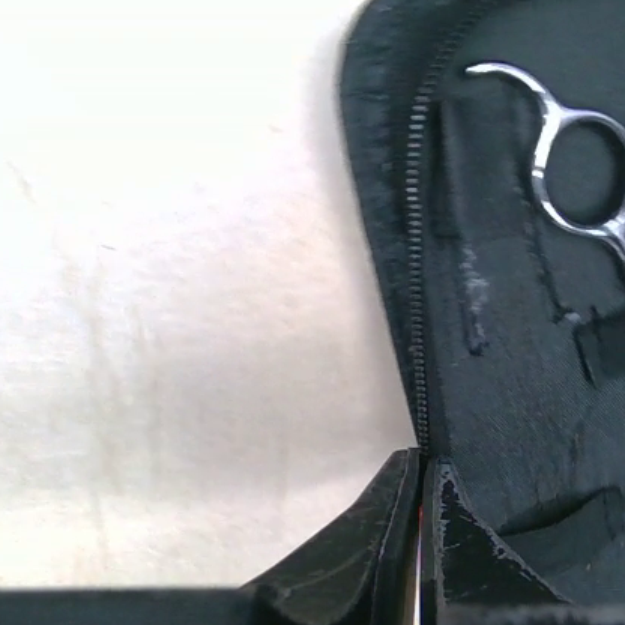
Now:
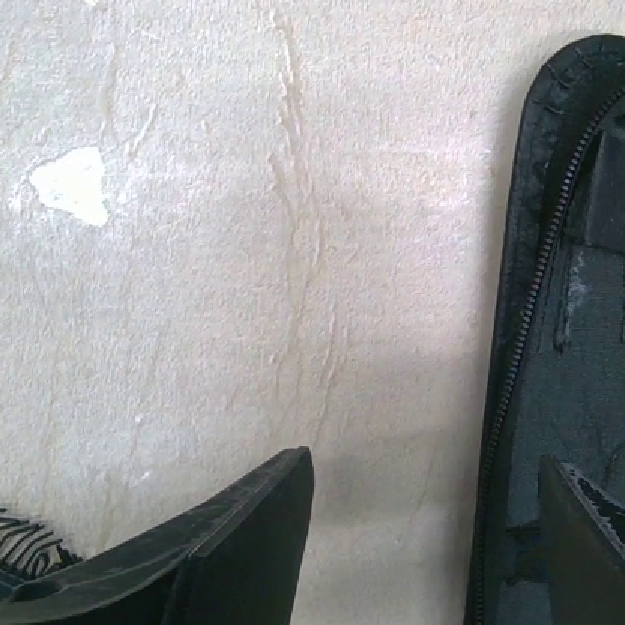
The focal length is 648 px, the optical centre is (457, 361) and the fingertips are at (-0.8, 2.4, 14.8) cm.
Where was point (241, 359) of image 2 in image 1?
[47, 379]
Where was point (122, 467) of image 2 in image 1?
out of view
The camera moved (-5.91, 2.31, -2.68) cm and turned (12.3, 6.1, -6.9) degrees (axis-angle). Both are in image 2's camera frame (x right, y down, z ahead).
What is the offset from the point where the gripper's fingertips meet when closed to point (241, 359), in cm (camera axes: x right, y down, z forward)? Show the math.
Match in image 1: (47, 379)
Lens distortion: small
With the camera's turn undone = (47, 379) rotated by (-12.3, -6.1, 6.9) degrees = (-76, 468)
Shift in x = -76 - 241 = -317 px
Pixels from centre = -76 - 457 = -533 px
Depth = (focal length * move right - pixels from centre * move ahead) / shift = (648 * (-5.91) - (-533) * (-2.68)) / (-317) = (-3829.68 - 1428.44) / (-317) = -5258.12 / (-317) = 16.6 cm
Right of the camera = (x - centre x) * depth / focal length = (241 - 457) * 16.6 / 648 = -5.5 cm
Down from the camera = (y - centre y) * depth / focal length = (359 - 361) * 16.6 / 648 = -0.1 cm
From the fingertips = (right, down, depth) - fingertips = (-5.5, -0.1, 16.6) - (-0.8, 2.4, 14.8) = (-4.7, -2.5, 1.8) cm
Is that point where the fingertips would close? no
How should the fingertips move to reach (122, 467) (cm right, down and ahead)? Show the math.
Match in image 1: out of view, so can't triangulate
Depth ~ 16.4 cm
Right of the camera = (x - centre x) * depth / focal length = (122 - 457) * 16.4 / 648 = -8.5 cm
Down from the camera = (y - centre y) * depth / focal length = (467 - 361) * 16.4 / 648 = 2.7 cm
From the fingertips = (right, down, depth) - fingertips = (-8.5, 2.7, 16.4) - (-0.8, 2.4, 14.8) = (-7.7, 0.3, 1.6) cm
Is that point where the fingertips would close? no
